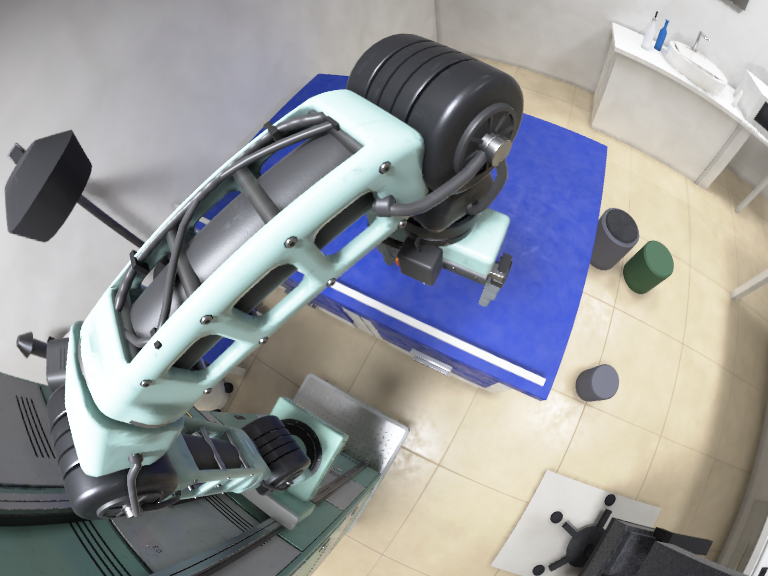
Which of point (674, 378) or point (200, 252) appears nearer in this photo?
point (200, 252)

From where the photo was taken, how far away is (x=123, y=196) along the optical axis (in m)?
0.949

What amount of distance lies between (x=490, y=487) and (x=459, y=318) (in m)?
1.061

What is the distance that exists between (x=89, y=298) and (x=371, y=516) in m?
1.683

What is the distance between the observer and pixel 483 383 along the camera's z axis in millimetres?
1256

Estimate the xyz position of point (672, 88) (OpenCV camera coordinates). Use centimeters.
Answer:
(205.5, -142.1, 128.8)

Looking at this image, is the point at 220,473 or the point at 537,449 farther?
the point at 537,449

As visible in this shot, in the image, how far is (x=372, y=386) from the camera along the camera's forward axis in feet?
5.332

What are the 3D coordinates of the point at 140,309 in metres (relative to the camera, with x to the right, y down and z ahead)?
(-0.116, 0.010, 0.122)

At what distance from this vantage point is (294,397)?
1503 millimetres

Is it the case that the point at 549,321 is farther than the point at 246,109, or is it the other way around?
the point at 246,109

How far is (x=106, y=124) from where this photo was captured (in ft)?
2.443

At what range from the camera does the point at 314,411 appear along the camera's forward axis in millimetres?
1461

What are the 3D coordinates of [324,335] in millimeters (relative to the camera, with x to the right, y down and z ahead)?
(-335, 267, 1769)

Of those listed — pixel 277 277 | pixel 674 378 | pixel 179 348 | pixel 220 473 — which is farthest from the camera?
pixel 674 378

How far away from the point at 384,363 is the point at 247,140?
1.375m

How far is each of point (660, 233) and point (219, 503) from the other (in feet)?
8.838

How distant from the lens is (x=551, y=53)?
2.147m

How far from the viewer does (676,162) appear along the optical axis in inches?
68.61

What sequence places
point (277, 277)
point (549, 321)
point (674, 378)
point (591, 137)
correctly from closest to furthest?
1. point (277, 277)
2. point (549, 321)
3. point (674, 378)
4. point (591, 137)

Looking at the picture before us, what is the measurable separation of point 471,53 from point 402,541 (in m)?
4.043

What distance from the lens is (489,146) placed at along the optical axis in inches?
5.19

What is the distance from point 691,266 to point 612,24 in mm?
2015
